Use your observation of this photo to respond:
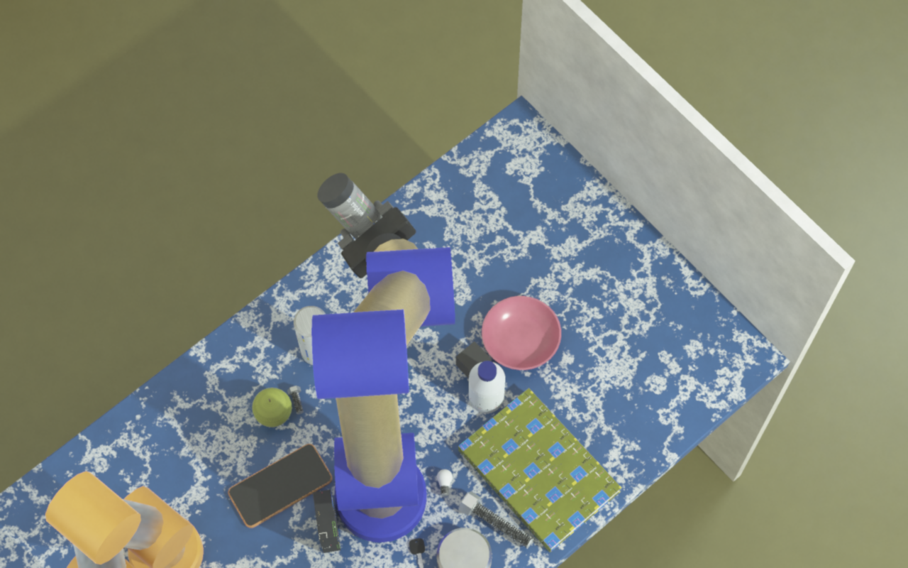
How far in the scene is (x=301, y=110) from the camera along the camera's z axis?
141.98 inches

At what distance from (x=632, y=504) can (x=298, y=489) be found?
2.997 ft

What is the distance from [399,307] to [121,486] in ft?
2.212

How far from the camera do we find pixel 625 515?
3235 mm

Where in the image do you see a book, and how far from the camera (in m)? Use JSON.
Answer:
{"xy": [539, 469], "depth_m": 2.561}

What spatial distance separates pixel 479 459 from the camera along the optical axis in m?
2.568

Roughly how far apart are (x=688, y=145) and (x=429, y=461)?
0.645 meters

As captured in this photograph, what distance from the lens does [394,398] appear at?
2197mm

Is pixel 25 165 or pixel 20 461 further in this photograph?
pixel 25 165

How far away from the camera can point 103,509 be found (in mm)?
2143

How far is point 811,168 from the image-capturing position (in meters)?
3.540

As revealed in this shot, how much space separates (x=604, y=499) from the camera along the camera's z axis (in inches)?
100.02

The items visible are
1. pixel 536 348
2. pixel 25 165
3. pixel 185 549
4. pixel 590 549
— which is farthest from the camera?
pixel 25 165

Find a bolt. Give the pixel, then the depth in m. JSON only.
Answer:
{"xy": [296, 398], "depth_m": 2.620}

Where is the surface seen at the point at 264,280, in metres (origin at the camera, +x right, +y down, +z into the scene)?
(-0.401, -0.007, 3.442)

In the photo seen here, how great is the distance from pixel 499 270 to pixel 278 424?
17.83 inches

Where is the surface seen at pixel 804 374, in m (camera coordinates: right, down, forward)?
(0.722, 0.187, 3.351)

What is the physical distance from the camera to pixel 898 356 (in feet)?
11.039

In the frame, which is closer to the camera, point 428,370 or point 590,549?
point 428,370
